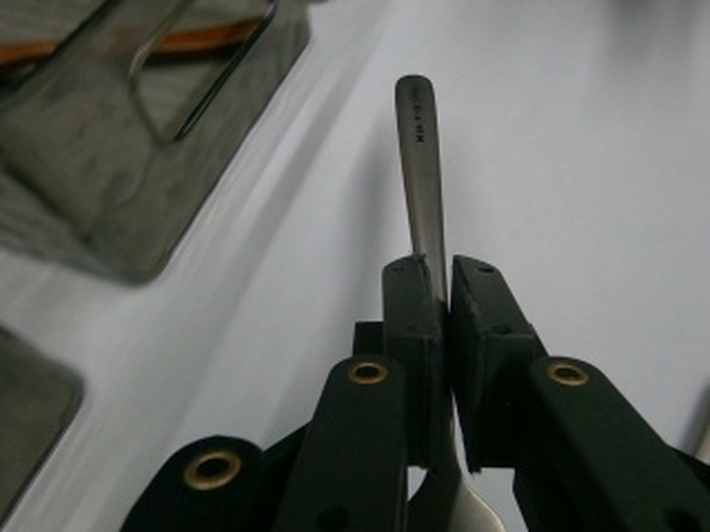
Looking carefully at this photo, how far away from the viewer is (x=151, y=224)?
0.160 m

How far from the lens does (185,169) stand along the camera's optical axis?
16.8 cm

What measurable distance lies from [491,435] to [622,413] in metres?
0.023

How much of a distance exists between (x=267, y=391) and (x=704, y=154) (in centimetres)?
19.3

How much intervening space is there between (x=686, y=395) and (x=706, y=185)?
0.090m

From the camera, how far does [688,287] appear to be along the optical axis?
0.156 m

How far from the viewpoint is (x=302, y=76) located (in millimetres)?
222

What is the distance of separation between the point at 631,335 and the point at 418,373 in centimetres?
10.6

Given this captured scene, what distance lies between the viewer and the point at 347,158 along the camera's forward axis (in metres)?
0.195

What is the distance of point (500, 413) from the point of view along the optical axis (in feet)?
0.250

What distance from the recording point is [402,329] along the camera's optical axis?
8.0 centimetres

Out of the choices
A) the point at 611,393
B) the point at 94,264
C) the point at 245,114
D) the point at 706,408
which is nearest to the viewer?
the point at 611,393

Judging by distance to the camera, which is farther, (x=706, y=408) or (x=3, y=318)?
(x=3, y=318)

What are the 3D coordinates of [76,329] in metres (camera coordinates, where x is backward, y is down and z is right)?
(-0.164, 0.021, -0.090)

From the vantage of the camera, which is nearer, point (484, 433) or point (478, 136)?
point (484, 433)

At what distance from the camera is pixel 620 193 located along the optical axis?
178 millimetres

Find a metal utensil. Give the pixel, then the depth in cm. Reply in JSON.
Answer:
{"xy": [420, 185], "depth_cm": 11.7}

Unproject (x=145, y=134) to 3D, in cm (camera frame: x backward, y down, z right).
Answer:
(-14.6, -3.9, -6.1)
